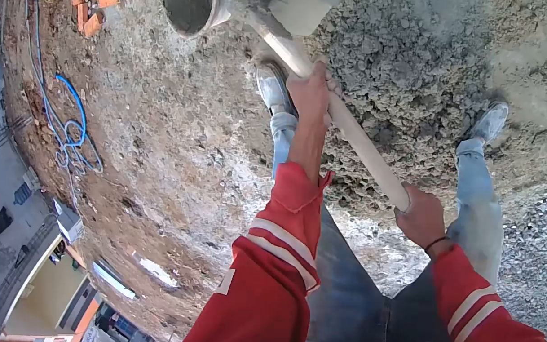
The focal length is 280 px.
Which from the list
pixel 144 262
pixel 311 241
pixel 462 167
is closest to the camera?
pixel 311 241

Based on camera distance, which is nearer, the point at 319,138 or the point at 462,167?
the point at 319,138

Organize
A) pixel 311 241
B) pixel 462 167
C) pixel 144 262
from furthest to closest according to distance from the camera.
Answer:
pixel 144 262, pixel 462 167, pixel 311 241

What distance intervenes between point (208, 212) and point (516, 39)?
72.02 inches

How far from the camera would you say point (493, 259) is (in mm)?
404

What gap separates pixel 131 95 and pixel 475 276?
1619mm

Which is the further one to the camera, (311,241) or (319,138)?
(319,138)

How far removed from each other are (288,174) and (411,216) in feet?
0.775

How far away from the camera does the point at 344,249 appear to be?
23.67 inches

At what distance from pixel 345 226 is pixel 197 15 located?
116.5cm

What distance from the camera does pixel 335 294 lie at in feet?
1.637

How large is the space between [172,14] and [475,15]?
100.8cm

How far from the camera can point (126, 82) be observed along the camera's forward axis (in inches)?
51.62

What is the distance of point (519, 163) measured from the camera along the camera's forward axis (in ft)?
2.649

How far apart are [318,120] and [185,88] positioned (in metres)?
0.925

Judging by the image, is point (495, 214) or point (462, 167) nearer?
point (495, 214)

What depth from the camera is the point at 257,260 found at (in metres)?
0.342

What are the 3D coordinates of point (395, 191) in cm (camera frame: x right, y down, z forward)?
(21.3, 4.0, 45.5)

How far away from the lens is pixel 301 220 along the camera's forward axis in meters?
0.380

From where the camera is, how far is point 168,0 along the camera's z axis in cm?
75.2

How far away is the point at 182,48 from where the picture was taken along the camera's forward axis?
106.5 centimetres

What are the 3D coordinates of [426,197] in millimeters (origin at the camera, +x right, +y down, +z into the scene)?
(272, 54, 444)

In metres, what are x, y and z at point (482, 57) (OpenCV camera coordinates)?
(0.664, -0.369, 0.649)
